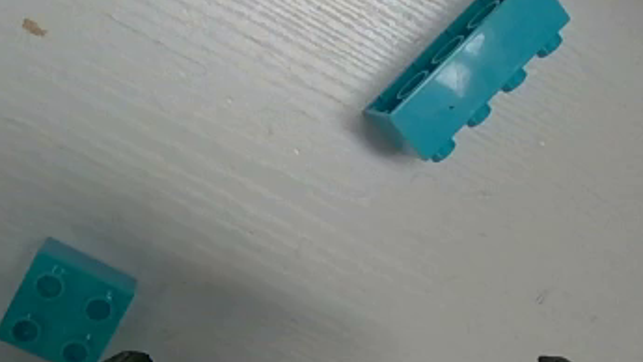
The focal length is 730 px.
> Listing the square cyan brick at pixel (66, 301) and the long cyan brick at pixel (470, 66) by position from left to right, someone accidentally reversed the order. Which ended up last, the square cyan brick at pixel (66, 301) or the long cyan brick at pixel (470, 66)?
The square cyan brick
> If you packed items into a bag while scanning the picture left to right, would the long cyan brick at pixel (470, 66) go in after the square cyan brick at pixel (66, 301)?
Yes
